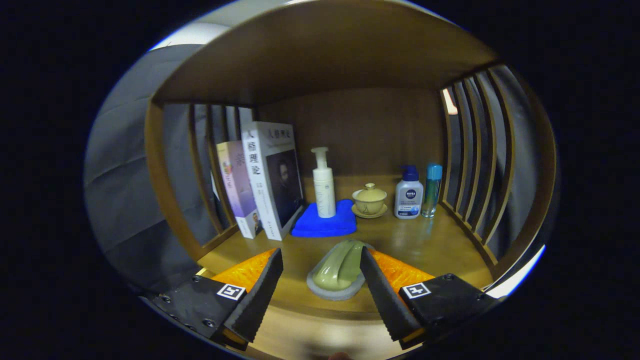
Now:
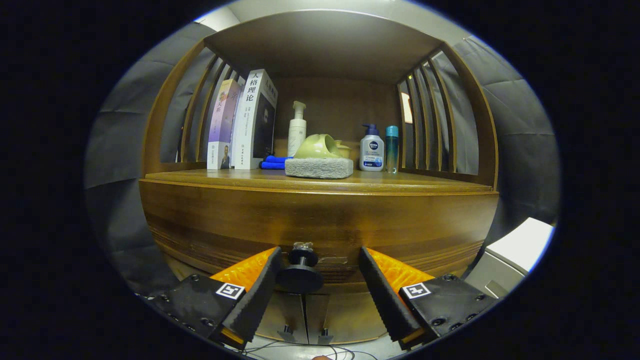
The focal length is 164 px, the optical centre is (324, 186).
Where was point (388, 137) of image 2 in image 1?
[429, 181]
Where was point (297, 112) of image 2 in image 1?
[318, 159]
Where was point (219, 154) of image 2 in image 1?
[249, 224]
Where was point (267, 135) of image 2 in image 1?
[293, 187]
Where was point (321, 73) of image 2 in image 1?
[338, 86]
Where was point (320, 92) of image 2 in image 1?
[344, 112]
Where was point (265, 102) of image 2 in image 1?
[277, 158]
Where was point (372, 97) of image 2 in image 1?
[410, 112]
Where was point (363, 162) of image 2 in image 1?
[397, 211]
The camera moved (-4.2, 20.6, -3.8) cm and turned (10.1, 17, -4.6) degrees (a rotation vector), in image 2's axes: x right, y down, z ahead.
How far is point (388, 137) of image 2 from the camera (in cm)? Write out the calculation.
Match in image 1: (429, 181)
Lens distortion: too large to triangulate
Estimated depth ~ 39.2 cm
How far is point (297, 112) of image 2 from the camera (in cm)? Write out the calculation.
Match in image 1: (318, 159)
Lens distortion: too large to triangulate
Estimated depth ~ 37.4 cm
